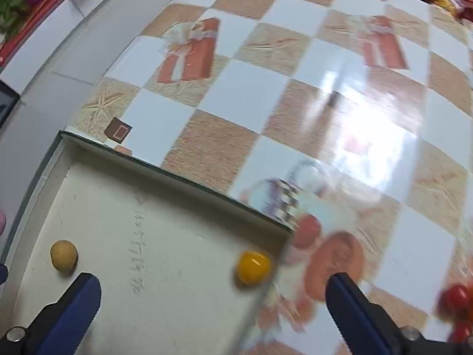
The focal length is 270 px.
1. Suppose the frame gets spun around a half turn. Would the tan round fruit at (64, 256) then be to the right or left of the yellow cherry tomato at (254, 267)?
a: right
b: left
a: right
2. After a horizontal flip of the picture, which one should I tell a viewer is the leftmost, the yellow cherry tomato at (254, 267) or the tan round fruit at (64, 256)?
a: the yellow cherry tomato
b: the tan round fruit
a: the yellow cherry tomato
